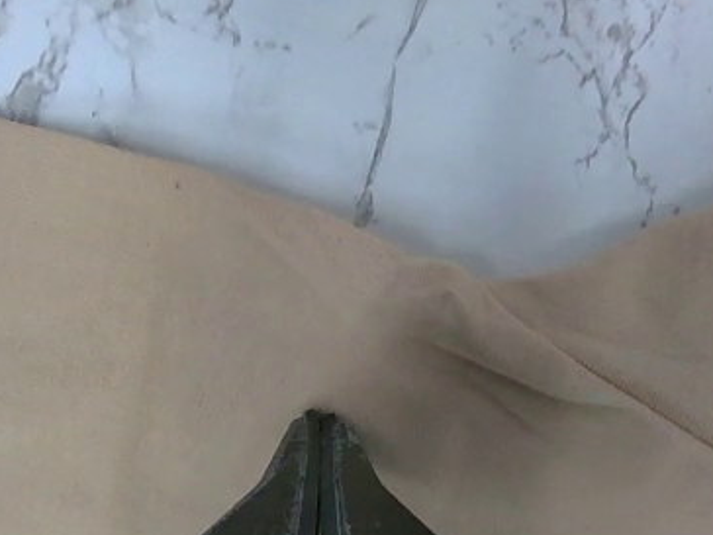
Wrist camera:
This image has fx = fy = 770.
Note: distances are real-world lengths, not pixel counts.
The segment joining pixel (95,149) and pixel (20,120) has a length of 1.8 cm.
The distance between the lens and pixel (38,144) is 15.6 cm.
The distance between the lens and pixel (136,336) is 15.2 cm.
